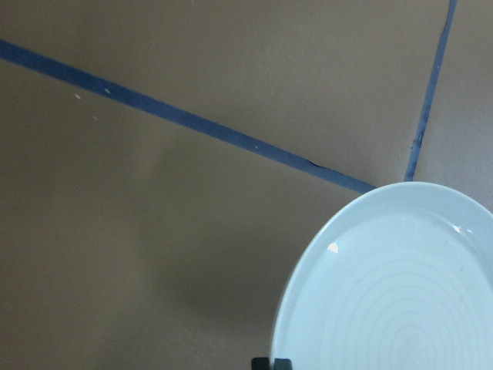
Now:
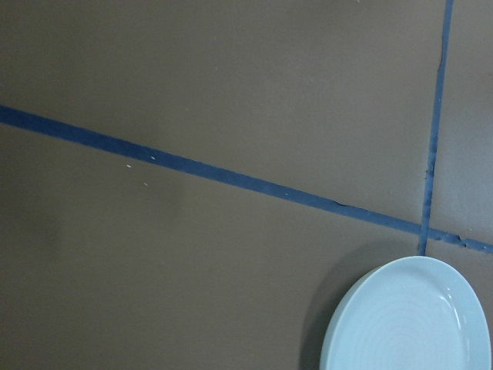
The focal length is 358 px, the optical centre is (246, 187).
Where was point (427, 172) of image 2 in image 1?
[415, 141]
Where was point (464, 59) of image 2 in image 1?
[470, 24]
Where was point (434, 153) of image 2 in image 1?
[424, 123]
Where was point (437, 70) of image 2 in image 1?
[439, 32]
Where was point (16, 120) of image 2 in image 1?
out of view
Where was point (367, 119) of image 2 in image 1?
[355, 77]
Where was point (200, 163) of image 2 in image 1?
[162, 102]
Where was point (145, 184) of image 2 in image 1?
[98, 119]
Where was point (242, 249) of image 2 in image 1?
[201, 201]
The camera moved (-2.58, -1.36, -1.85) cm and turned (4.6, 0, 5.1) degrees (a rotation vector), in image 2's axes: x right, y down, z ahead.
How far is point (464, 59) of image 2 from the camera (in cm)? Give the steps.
Same point in image 1: (470, 24)
Lens distortion: small
Corrected for the turn = (470, 24) rotated by (-4.6, 0, -5.1) degrees = (449, 39)
Shift in y = 39 - 59 = -20 px
Pixels from centre = 39 - 187 = -148 px
Depth = (focal length * move down - pixels from centre * move ahead) / shift = (358 * (-1.36) - (-148) * (-1.85)) / (-20) = (-486.88 - 273.8) / (-20) = -760.68 / (-20) = 38.0 cm
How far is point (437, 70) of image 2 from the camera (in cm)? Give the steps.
Same point in image 1: (439, 32)
Lens distortion: small
Corrected for the turn = (439, 32) rotated by (-4.6, 0, -5.1) degrees = (420, 49)
Shift in y = 49 - 70 = -21 px
Pixels from centre = 49 - 187 = -138 px
Depth = (focal length * move down - pixels from centre * move ahead) / shift = (358 * (-1.36) - (-138) * (-1.85)) / (-21) = (-486.88 - 255.3) / (-21) = -742.18 / (-21) = 35.3 cm
